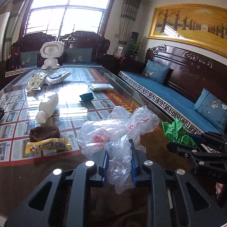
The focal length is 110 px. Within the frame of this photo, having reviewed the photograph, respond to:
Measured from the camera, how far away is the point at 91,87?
586 millimetres

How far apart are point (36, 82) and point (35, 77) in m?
0.043

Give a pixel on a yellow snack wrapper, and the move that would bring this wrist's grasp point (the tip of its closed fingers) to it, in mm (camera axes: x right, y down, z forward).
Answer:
[48, 147], offset (-153, 37, 72)

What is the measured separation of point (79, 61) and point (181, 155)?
2.163 m

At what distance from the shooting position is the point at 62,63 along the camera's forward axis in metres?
1.458

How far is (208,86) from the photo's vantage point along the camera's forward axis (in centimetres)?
87.4

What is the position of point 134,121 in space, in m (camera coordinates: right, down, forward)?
(0.027, 0.011, 0.137)

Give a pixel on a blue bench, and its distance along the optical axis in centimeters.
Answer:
[171,97], 104.5 centimeters

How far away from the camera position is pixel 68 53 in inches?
67.71

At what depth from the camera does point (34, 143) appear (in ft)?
0.618

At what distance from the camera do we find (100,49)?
1977 millimetres

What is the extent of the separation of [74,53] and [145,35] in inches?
61.38

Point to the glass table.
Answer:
(13,167)

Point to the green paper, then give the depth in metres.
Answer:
(176, 131), 0.157 metres

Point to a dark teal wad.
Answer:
(86, 97)

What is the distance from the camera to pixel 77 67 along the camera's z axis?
3.436 ft

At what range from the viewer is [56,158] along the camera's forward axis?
8.32 inches

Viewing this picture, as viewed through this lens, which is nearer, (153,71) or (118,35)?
(153,71)

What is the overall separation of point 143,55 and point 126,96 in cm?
185.8

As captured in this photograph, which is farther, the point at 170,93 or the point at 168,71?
the point at 168,71

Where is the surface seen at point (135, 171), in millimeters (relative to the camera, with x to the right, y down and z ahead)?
(16, 44, 72)

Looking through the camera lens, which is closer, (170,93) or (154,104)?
(154,104)

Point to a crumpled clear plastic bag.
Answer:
[117, 127]
